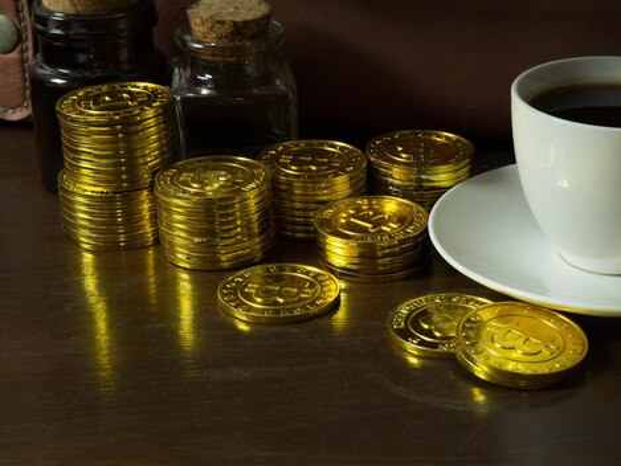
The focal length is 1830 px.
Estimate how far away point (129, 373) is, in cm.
65.7
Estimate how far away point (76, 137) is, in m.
0.727
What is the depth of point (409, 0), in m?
0.788
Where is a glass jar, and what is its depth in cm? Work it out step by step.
Location: (233, 94)
Edge pixels: (172, 92), (295, 94)
Span in the image = √((295 − 172)² + (94 − 92)²) = 123 px
Physical span ≈ 5.2 cm
Depth = focal length × physical span ÷ span in the image = 1830 × 5.2 ÷ 123 = 77.4 cm
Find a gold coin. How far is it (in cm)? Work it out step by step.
Location: (519, 344)
Edge pixels: (457, 339), (587, 348)
Span in the image = √((587 − 457)² + (348 − 339)²) = 130 px
Physical span ≈ 4.7 cm
Depth = focal length × physical span ÷ span in the image = 1830 × 4.7 ÷ 130 = 66.2 cm
